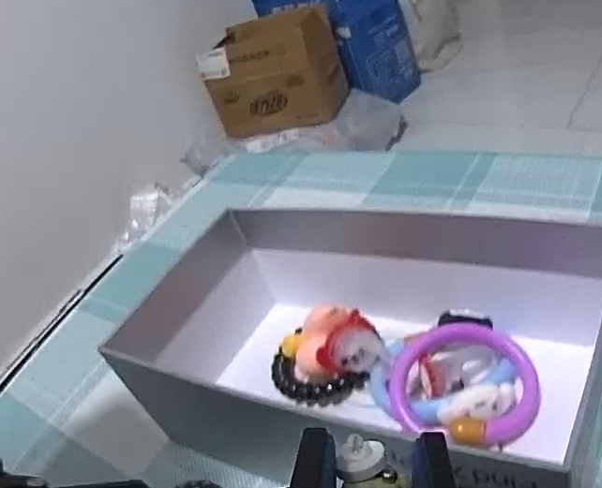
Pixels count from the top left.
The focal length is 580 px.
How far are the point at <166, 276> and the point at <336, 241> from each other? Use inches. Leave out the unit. 3.0
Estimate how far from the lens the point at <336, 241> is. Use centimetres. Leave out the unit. 25.2
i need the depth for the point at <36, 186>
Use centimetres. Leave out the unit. 104.1
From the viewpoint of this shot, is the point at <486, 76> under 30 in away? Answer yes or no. no
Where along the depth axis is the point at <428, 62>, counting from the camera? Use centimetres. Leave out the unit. 156.7
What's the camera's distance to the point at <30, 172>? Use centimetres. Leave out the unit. 102.8
